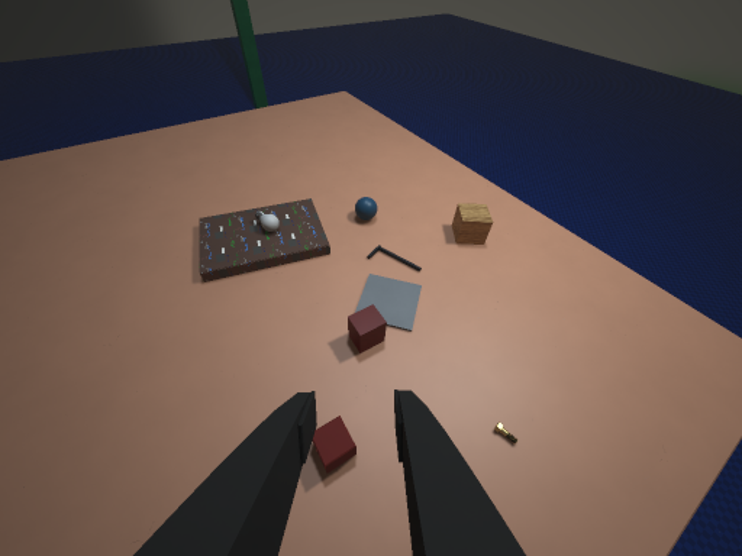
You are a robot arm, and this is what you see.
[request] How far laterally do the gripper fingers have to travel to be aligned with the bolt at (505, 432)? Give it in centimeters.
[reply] 14.3 cm to the right
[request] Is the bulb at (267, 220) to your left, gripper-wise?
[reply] yes
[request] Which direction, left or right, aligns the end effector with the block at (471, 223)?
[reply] right
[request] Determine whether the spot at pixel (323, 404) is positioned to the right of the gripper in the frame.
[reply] no
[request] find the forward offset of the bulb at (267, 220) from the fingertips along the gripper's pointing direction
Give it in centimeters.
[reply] roughly 37.6 cm
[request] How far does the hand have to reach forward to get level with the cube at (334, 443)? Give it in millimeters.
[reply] roughly 153 mm
